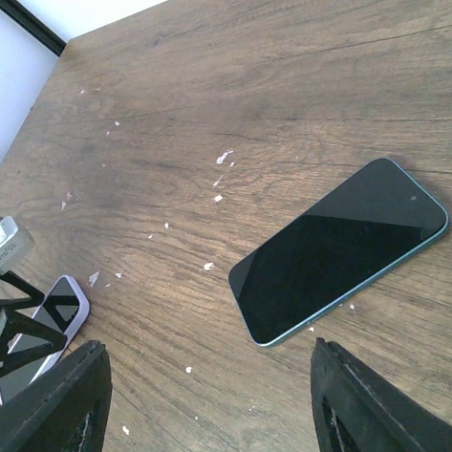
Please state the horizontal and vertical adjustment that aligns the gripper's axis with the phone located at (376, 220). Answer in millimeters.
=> You'd move 107 millimeters to the right and 25 millimeters down.
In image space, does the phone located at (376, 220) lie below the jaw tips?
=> No.
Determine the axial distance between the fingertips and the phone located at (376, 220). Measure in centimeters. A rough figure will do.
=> 15 centimeters or so.
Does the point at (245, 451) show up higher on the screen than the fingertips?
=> No.
